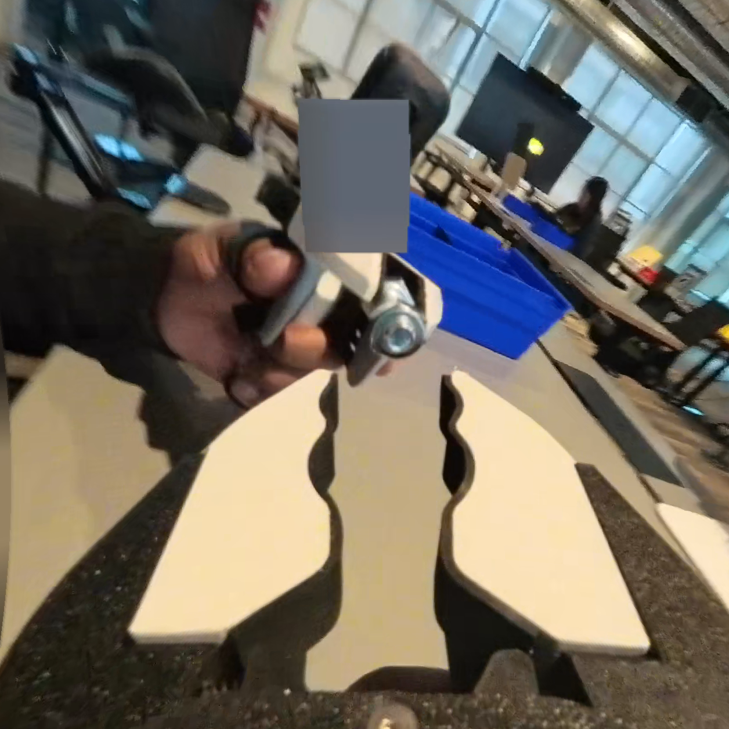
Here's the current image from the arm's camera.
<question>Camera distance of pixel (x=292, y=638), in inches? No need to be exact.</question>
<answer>3 inches</answer>
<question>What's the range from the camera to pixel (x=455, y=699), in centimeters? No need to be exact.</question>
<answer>5 centimeters</answer>
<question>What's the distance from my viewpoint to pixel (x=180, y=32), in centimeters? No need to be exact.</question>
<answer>228 centimeters</answer>
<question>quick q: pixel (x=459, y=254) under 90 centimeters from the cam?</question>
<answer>yes</answer>
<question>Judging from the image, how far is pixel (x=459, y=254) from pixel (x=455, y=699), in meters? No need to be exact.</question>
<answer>0.53 meters</answer>
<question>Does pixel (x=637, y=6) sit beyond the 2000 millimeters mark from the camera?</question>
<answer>yes</answer>
